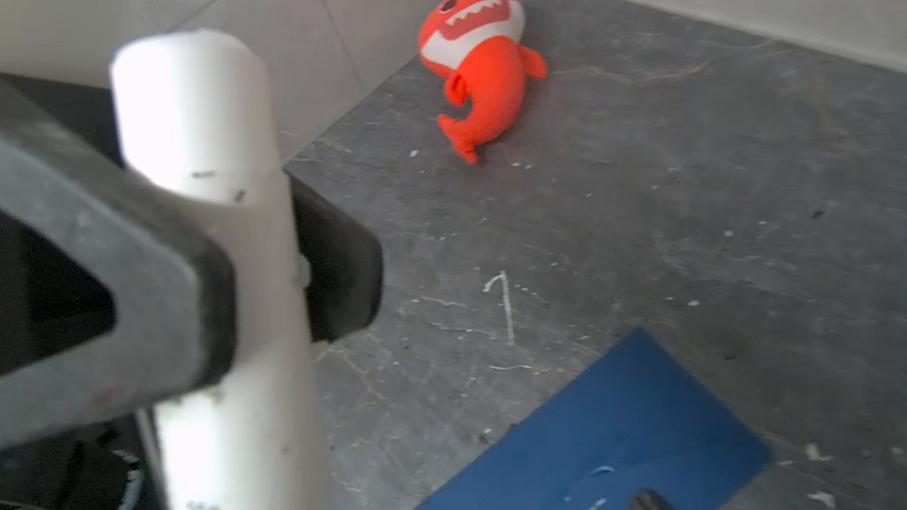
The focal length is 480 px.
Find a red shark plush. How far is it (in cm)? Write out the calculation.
Location: (471, 31)
Opposite edges: (445, 78), (536, 52)
Span in pixels = √((536 − 445)² + (78 − 52)²) = 95 px
Actual span ≈ 11.0 cm
Distance = focal length × actual span ÷ span in pixels = 480 × 11.0 ÷ 95 = 55.6 cm
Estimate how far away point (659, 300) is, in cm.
38.2
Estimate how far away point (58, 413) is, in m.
0.066
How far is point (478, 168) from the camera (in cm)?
53.0
